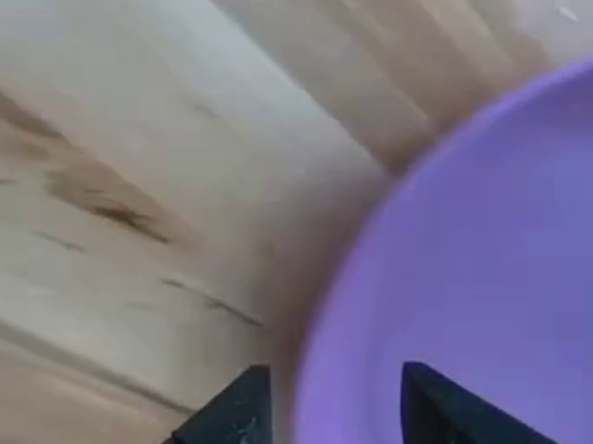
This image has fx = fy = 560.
How far are the pincers' tips from the purple plate at (590, 309) in m? Answer: About 0.136 metres.
